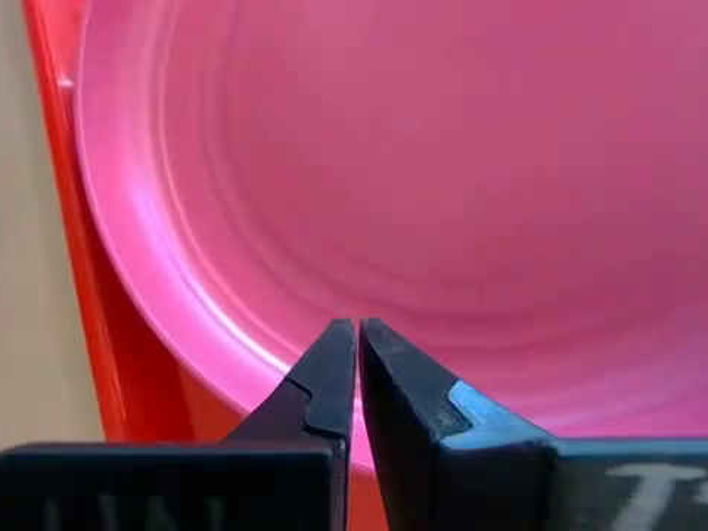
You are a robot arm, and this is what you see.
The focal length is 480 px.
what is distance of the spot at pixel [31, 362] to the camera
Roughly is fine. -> Somewhere near 21 centimetres.
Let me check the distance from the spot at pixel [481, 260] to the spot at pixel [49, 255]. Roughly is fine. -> Around 19 centimetres, point to point.
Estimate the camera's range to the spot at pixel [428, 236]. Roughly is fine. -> Looks like 16 centimetres.
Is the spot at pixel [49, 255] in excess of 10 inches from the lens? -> no
